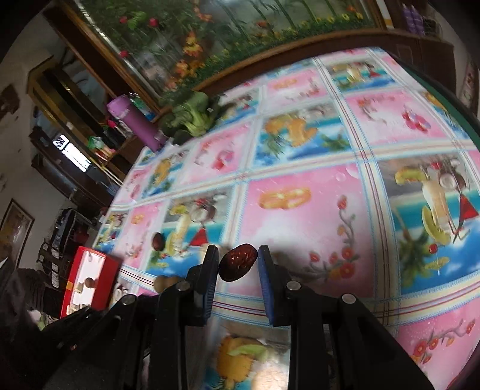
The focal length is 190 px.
true length of the wrinkled red date @ [237, 262]: 0.029 metres.
the wrinkled red date @ [237, 262] est. width: 0.018 metres.
